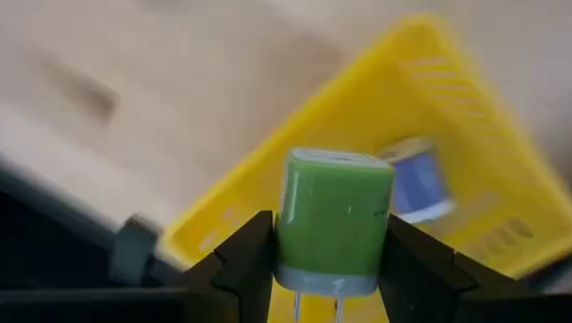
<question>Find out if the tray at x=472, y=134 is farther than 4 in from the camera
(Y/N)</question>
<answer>Y</answer>
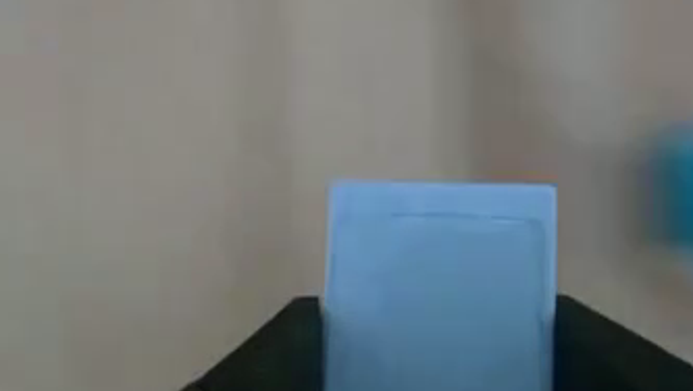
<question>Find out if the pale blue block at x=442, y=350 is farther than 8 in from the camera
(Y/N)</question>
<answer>N</answer>
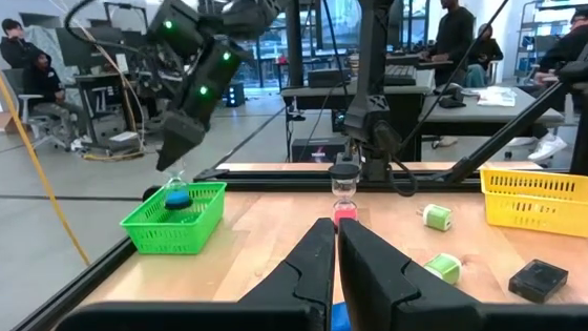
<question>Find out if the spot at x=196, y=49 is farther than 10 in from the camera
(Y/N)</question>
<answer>Y</answer>
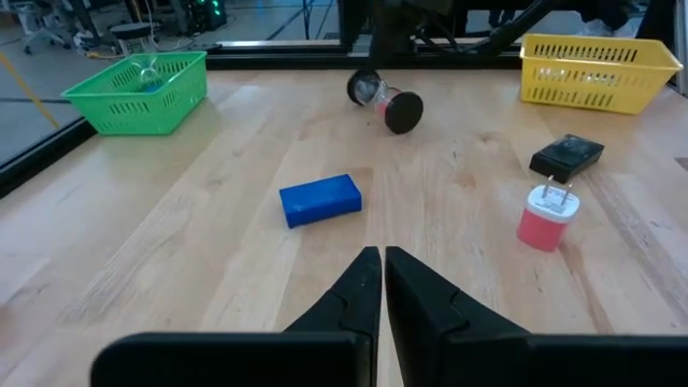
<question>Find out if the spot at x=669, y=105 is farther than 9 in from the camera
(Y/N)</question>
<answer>Y</answer>
